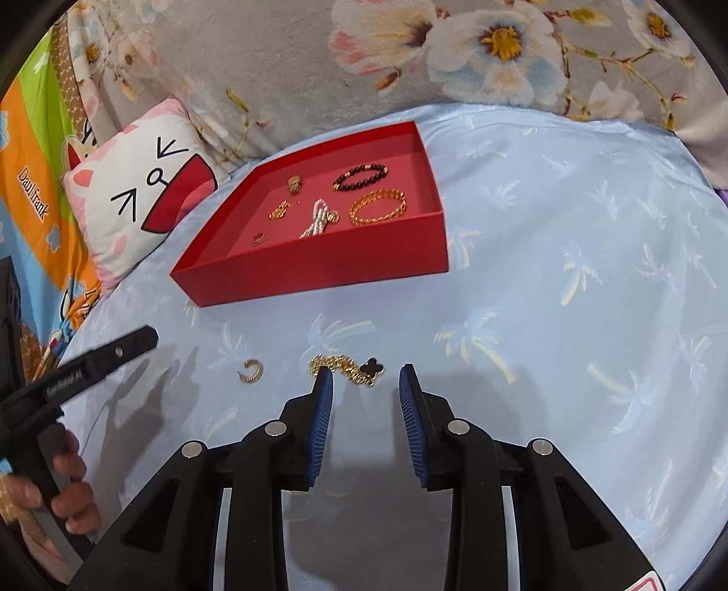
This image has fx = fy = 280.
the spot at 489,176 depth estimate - 25.1 cm.
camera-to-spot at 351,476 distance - 11.9 cm.
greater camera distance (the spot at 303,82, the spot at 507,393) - The spot at 303,82.
